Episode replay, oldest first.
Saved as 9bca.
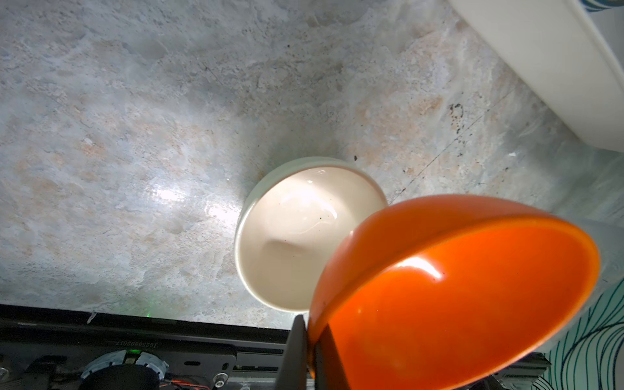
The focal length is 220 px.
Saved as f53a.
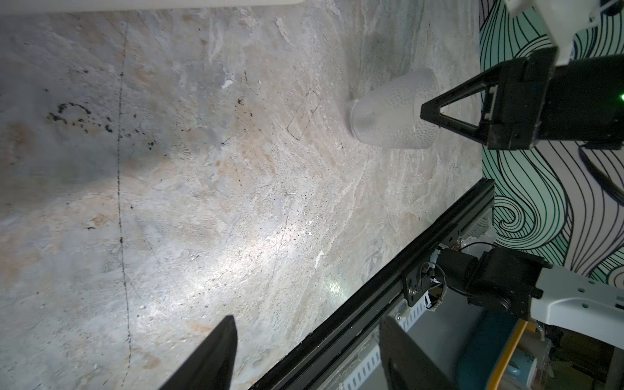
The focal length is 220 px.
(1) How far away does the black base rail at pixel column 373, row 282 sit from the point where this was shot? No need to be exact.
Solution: About 36 cm.
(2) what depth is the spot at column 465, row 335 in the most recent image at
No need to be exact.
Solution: About 59 cm.
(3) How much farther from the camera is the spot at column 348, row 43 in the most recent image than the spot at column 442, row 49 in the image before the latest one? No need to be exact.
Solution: 7 cm.
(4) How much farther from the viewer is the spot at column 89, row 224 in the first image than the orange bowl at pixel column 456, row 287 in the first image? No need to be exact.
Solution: About 4 cm.
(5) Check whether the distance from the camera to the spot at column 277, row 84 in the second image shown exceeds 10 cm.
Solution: Yes.
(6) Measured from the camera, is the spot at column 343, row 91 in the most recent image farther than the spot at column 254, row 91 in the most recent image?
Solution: Yes.
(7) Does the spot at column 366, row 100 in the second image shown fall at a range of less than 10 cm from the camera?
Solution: No.
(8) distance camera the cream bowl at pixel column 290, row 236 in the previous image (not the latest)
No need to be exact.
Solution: About 22 cm.
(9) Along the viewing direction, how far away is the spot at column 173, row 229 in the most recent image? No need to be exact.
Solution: About 19 cm.
